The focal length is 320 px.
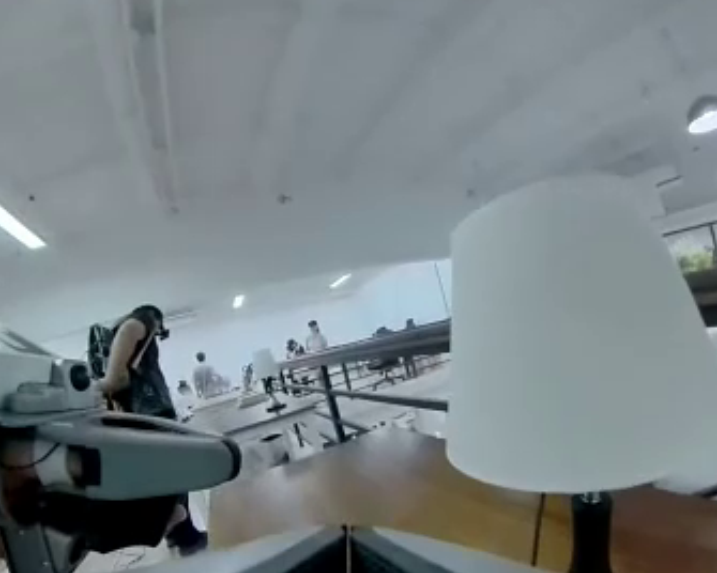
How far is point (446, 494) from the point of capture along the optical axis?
48.7 cm

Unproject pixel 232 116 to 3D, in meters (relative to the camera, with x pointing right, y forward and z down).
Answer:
(-1.274, 3.229, -1.811)

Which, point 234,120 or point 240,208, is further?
point 240,208

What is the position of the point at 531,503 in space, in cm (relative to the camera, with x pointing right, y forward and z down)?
(27.3, 38.2, 31.8)

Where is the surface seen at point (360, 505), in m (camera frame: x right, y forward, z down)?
(0.004, 0.525, 0.419)

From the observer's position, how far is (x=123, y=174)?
3.20 m

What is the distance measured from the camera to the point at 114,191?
11.082 feet

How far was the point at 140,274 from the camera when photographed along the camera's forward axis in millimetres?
4151

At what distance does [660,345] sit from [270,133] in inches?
161.57

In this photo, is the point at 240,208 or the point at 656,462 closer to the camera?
the point at 656,462

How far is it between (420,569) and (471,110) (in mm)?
4718

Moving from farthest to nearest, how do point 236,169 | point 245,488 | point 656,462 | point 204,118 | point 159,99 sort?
point 236,169 → point 204,118 → point 159,99 → point 245,488 → point 656,462

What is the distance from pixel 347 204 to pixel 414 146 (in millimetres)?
1237

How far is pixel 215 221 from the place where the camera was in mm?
4387

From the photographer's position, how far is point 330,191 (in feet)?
15.78

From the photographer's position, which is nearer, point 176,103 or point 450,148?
point 176,103

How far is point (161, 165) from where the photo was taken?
131.37 inches

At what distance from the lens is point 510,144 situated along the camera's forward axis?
4.59m

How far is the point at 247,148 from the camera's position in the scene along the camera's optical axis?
12.319 ft

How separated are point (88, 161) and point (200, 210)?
5.350ft

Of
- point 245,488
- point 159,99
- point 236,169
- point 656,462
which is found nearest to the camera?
point 656,462

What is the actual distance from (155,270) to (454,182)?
4785mm

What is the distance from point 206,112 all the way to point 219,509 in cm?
354.4
